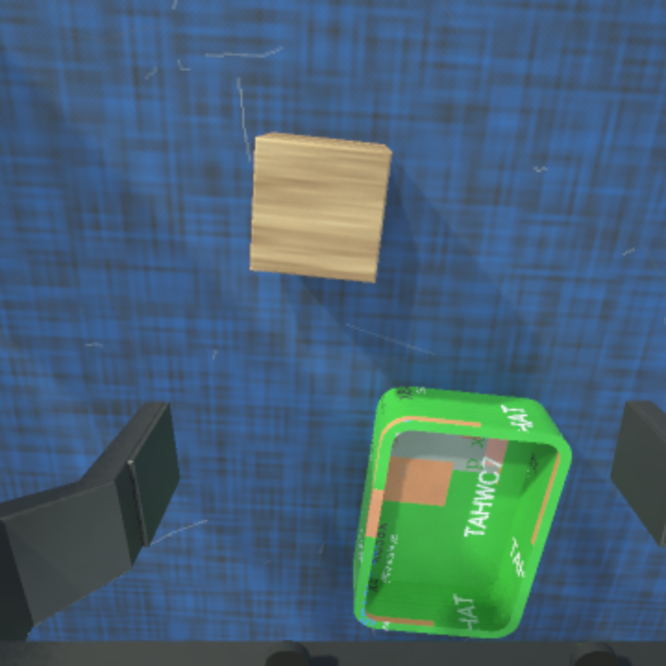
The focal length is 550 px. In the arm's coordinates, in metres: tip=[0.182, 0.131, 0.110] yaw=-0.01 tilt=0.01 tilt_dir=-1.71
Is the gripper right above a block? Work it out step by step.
Block: at (319, 206)
Spot straight below the gripper: (376, 309)
Offset right in the image: about -0.018 m
Offset up in the image: about 0.042 m
Image right, in the arm's axes = (cos(yaw), sin(yaw)) = (cos(-0.01), sin(-0.01)) = (1.000, -0.010)
Image up, in the arm's axes = (-sin(yaw), cos(yaw)) = (0.010, 1.000)
Move = offset right * image right + offset up * image up = -0.018 * (1.000, -0.010) + 0.042 * (0.010, 1.000) = (-0.018, 0.042) m
Target = tip + move = (0.182, 0.131) + (-0.018, 0.042) = (0.164, 0.173) m
Length of the move = sqrt((-0.018)^2 + 0.042^2) = 0.046 m
Lined up (within 0.02 m)? 0.046 >= 0.02, so no
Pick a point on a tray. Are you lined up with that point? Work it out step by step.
Tray: at (456, 511)
Spot straight below the gripper: (376, 309)
Offset right in the image: about 0.034 m
Offset up in the image: about -0.089 m
Image right, in the arm's axes = (cos(yaw), sin(yaw)) = (cos(-0.01), sin(-0.01)) = (1.000, -0.010)
Image up, in the arm's axes = (-sin(yaw), cos(yaw)) = (0.010, 1.000)
Move = offset right * image right + offset up * image up = 0.034 * (1.000, -0.010) + (-0.089) * (0.010, 1.000) = (0.033, -0.089) m
Target = tip + move = (0.182, 0.131) + (0.033, -0.089) = (0.215, 0.042) m
Length of the move = sqrt(0.033^2 + (-0.089)^2) = 0.095 m
Lined up (within 0.02 m)? 0.095 >= 0.02, so no
